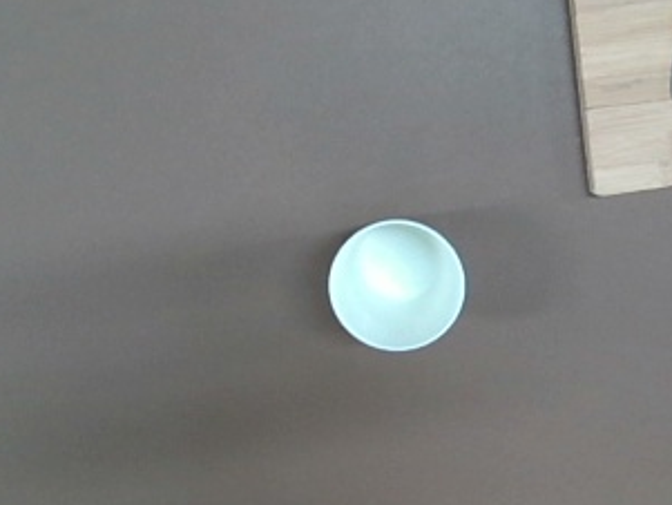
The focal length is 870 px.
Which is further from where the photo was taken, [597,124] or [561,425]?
[561,425]

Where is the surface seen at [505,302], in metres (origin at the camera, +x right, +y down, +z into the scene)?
(0.114, 0.034, 0.571)

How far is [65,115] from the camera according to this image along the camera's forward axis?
1.886 feet

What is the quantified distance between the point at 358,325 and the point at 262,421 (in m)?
0.13

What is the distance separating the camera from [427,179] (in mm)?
563

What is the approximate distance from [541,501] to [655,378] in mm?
119

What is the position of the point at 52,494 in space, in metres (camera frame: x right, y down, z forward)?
(-0.196, 0.170, 0.619)

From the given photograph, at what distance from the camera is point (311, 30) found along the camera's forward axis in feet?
1.82

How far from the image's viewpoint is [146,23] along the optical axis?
562mm

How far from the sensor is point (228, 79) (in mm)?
563

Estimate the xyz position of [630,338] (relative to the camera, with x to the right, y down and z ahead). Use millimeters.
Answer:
(201, 58, 567)

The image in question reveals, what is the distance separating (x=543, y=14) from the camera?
539 millimetres

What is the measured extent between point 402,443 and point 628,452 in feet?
0.52

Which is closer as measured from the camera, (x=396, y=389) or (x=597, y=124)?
(x=597, y=124)

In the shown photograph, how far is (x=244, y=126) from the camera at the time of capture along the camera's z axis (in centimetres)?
56.7

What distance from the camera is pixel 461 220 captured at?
565 millimetres

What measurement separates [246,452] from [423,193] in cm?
21.6

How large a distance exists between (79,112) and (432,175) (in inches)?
8.90

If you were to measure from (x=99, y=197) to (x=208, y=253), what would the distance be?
3.04 inches

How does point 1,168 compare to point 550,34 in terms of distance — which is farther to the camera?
point 1,168

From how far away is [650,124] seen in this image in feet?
1.73
